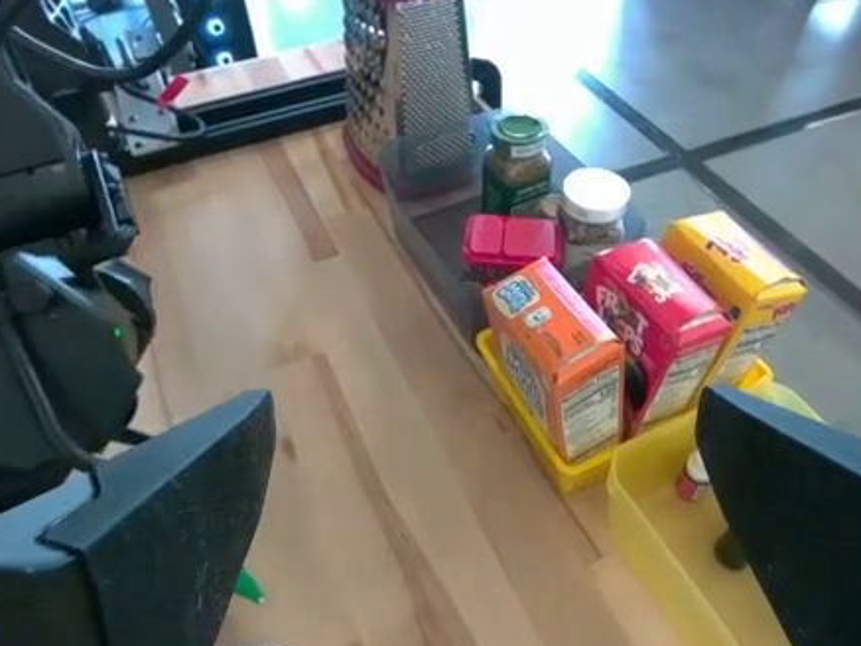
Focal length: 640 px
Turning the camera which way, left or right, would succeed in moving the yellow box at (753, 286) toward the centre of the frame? Right.
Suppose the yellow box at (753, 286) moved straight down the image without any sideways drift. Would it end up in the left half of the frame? No.
